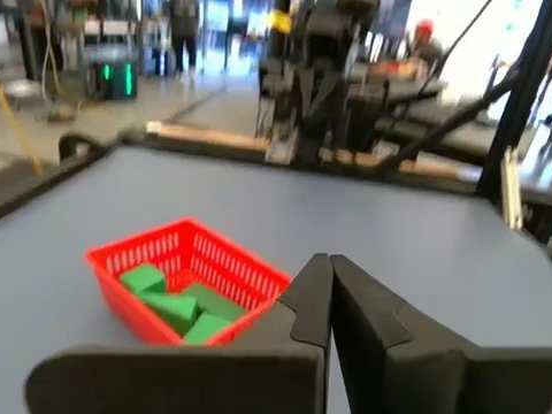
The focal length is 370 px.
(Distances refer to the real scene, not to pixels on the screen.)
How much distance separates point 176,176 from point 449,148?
0.622 meters

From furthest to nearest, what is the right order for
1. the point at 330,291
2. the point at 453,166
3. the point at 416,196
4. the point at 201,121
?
1. the point at 201,121
2. the point at 453,166
3. the point at 416,196
4. the point at 330,291

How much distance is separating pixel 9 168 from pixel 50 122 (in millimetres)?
1102

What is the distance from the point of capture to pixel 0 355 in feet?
0.936

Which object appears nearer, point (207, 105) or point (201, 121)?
point (201, 121)

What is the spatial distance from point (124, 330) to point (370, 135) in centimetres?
80.0

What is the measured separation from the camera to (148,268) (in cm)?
34.9

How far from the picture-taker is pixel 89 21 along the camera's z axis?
160.57 inches

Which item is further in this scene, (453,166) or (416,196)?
(453,166)

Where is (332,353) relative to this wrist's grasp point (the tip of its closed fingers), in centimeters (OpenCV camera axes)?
(3.4, 10.7, 20.9)

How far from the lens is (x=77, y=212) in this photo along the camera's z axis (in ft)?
1.618

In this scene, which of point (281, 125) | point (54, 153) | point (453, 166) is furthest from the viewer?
point (54, 153)

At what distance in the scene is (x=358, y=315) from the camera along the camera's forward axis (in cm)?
7.1

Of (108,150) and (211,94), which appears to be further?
(211,94)

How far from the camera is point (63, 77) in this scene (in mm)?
4157

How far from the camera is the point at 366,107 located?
518 mm

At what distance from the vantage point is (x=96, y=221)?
477 mm

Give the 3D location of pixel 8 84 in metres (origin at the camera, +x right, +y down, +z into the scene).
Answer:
(-2.646, -1.214, 3.787)

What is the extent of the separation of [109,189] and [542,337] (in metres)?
0.578

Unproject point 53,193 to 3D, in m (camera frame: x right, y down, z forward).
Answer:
(-0.308, -0.018, 0.528)

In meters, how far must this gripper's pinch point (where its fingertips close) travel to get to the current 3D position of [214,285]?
0.283

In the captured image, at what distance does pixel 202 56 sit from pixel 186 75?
1.529 ft

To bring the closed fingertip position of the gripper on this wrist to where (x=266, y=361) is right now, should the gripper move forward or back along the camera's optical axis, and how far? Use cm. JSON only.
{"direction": "back", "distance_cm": 7.4}

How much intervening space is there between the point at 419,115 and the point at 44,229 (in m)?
0.826

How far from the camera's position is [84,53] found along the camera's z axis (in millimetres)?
4039

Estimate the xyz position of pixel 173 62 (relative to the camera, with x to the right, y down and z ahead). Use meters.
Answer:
(-1.263, -1.780, 4.651)

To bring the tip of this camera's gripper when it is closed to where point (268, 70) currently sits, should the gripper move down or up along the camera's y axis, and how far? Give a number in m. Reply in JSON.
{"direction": "up", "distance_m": 0.207}
